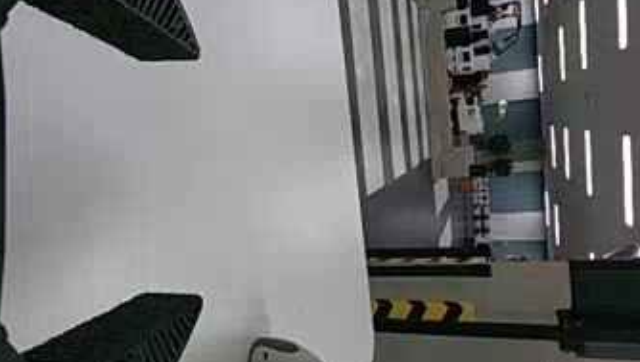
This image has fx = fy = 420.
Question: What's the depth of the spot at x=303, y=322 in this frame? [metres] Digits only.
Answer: 0.426

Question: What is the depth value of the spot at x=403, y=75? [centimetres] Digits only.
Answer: 468.5

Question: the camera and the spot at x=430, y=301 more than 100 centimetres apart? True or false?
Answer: True

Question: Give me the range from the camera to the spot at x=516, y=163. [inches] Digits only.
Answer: 518.4

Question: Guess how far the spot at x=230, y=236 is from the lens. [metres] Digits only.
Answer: 0.326

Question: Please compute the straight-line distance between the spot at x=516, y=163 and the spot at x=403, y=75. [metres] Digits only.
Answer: 10.129

